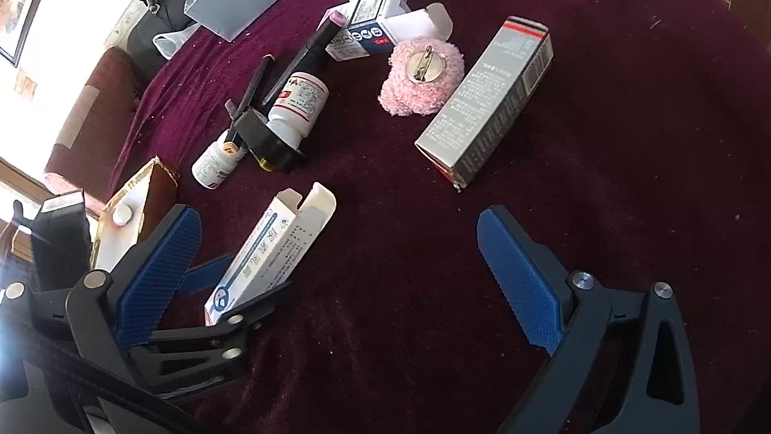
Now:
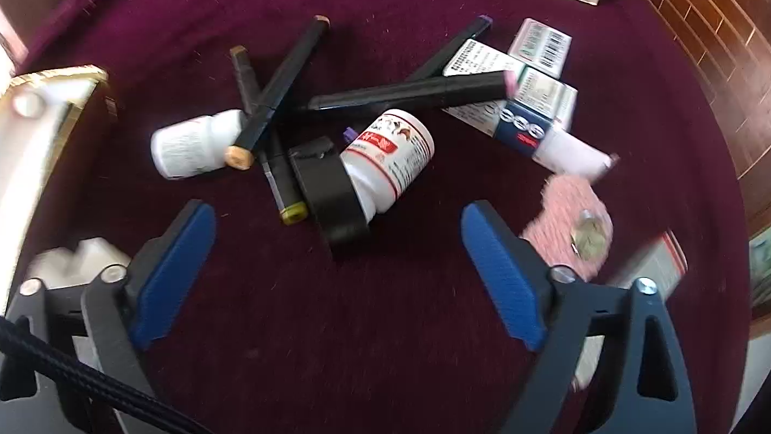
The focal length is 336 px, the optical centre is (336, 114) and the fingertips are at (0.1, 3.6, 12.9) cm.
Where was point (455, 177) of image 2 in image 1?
[357, 92]
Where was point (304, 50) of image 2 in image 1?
[258, 78]
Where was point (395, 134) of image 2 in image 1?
[289, 86]
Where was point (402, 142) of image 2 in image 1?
[293, 88]
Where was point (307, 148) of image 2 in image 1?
[242, 116]
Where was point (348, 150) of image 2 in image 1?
[273, 110]
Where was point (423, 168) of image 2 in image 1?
[326, 97]
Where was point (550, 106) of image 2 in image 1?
[374, 11]
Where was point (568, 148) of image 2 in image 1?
[396, 26]
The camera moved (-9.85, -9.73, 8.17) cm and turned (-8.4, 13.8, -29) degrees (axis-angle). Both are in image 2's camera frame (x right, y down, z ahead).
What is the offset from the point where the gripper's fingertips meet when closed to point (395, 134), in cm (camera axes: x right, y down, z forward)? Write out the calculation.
Same point in image 1: (289, 86)
Lens distortion: small
With the camera's turn undone = (289, 86) rotated by (8.4, -13.8, 29) degrees = (238, -8)
Shift in x = 238 - 395 = -157 px
Pixels from centre = 238 - 336 = -98 px
Depth = (focal length * move right - pixels from centre * move ahead) / shift = (336 * (-9.85) - (-98) * 8.17) / (-157) = (-3309.6 - (-800.66)) / (-157) = -2508.94 / (-157) = 16.0 cm
Right of the camera = (x - centre x) * depth / focal length = (395 - 336) * 16.0 / 336 = 2.8 cm
Down from the camera = (y - centre y) * depth / focal length = (134 - 114) * 16.0 / 336 = 1.0 cm
From the fingertips = (right, down, depth) - fingertips = (2.8, 1.0, 16.0) - (0.1, 3.6, 12.9) = (2.7, -2.6, 3.1) cm
Between the fingers? no
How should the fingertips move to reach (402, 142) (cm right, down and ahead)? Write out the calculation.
Same point in image 1: (293, 88)
Lens distortion: small
With the camera's turn undone = (293, 88) rotated by (8.4, -13.8, 29) degrees = (241, -4)
Shift in x = 241 - 402 = -161 px
Pixels from centre = 241 - 336 = -95 px
Depth = (focal length * move right - pixels from centre * move ahead) / shift = (336 * (-9.85) - (-95) * 8.17) / (-161) = (-3309.6 - (-776.15)) / (-161) = -2533.45 / (-161) = 15.7 cm
Right of the camera = (x - centre x) * depth / focal length = (402 - 336) * 15.7 / 336 = 3.1 cm
Down from the camera = (y - centre y) * depth / focal length = (142 - 114) * 15.7 / 336 = 1.3 cm
From the fingertips = (right, down, depth) - fingertips = (3.1, 1.3, 15.7) - (0.1, 3.6, 12.9) = (3.0, -2.3, 2.8) cm
Between the fingers? no
